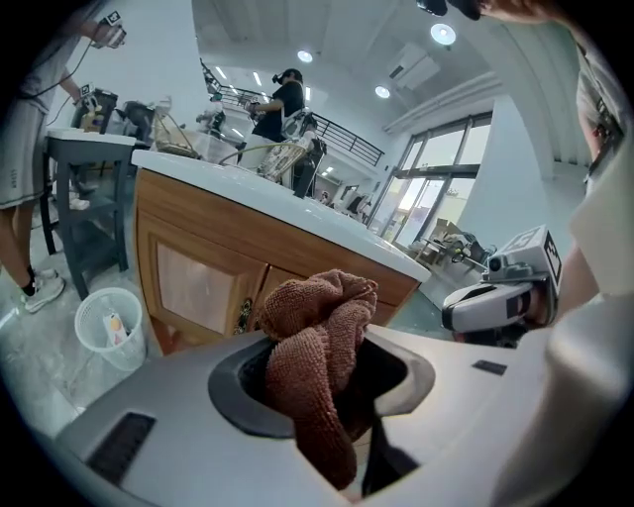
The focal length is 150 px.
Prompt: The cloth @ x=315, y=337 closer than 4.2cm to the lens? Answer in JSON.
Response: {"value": false}

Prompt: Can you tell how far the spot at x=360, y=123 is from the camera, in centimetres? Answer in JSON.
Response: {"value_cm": 408.0}

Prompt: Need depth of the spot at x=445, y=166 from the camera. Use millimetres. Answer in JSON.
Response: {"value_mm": 2501}

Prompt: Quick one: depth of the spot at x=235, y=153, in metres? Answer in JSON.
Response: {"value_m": 0.582}

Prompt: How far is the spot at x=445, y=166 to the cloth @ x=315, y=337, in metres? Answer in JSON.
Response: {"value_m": 4.269}

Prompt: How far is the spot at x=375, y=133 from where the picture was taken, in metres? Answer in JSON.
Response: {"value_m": 4.236}

